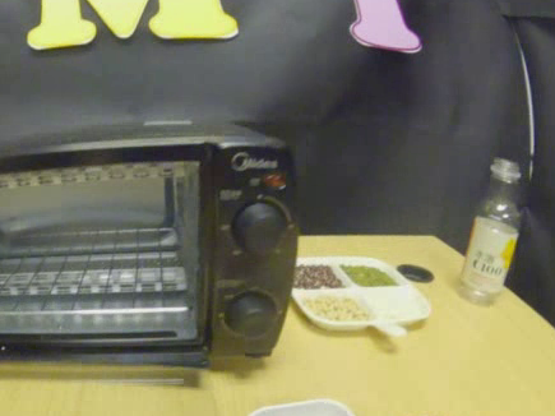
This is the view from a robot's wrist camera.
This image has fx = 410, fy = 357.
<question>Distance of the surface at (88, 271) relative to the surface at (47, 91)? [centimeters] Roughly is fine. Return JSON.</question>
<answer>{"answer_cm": 39}</answer>
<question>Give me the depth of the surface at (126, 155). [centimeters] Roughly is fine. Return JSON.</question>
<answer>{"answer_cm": 25}</answer>
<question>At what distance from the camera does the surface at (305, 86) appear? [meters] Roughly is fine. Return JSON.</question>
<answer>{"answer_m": 0.70}</answer>
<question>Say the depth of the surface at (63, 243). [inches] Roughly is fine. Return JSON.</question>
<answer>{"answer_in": 17}</answer>
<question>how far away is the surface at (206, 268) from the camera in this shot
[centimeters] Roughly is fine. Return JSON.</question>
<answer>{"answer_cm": 28}</answer>
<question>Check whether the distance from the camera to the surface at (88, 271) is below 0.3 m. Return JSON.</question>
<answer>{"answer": false}</answer>
